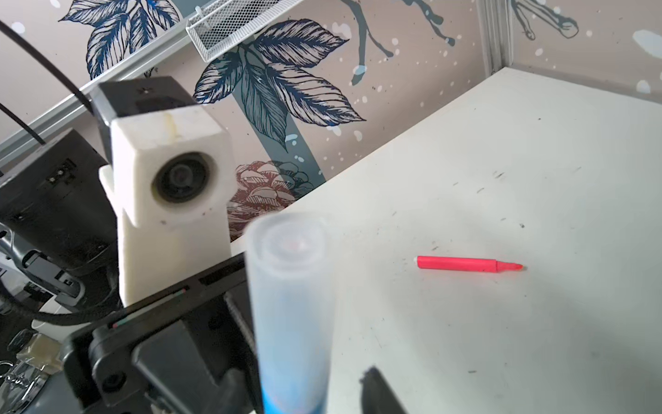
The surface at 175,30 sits 19.0 inches from the camera.
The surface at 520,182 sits 18.8 inches from the camera.
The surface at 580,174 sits 17.7 inches from the camera.
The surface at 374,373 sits 3.3 inches from the camera.
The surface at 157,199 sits 3.6 inches from the camera.
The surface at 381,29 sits 24.9 inches from the camera.
